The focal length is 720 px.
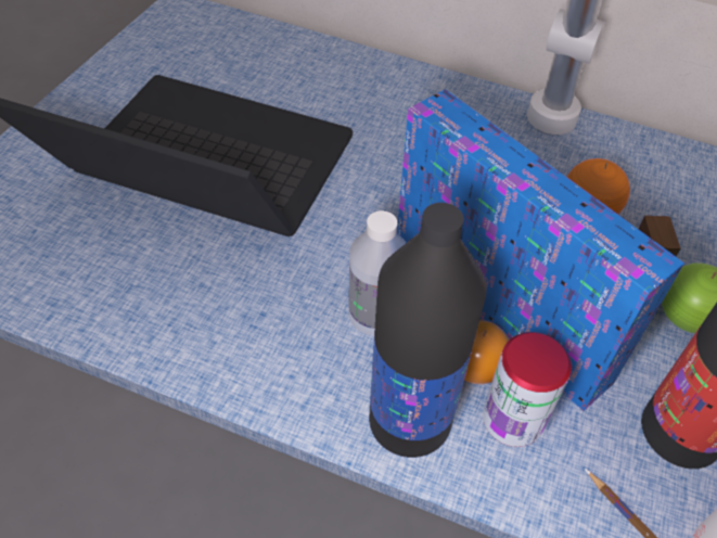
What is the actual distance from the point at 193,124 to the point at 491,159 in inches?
19.53

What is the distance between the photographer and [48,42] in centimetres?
231.5

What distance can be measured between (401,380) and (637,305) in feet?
0.71

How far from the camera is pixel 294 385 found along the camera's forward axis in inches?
30.88

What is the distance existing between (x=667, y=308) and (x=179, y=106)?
711 mm

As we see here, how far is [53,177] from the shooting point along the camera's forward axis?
0.97 meters

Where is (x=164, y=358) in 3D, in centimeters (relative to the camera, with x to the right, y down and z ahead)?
(-21.1, 9.8, 80.3)

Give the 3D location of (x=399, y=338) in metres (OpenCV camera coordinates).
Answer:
(0.033, 0.056, 0.578)

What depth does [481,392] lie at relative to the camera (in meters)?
0.78

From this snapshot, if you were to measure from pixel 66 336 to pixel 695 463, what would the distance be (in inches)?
26.89

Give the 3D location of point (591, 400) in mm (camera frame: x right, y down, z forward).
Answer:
(249, 141, 759)

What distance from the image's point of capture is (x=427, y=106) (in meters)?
0.75

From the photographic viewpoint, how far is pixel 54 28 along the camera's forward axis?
2363 mm

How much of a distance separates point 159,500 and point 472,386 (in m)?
0.86

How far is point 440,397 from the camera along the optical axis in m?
0.64

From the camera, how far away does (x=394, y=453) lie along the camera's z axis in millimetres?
736

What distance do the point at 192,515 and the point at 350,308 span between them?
2.539 feet

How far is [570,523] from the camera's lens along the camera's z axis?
69.3 cm
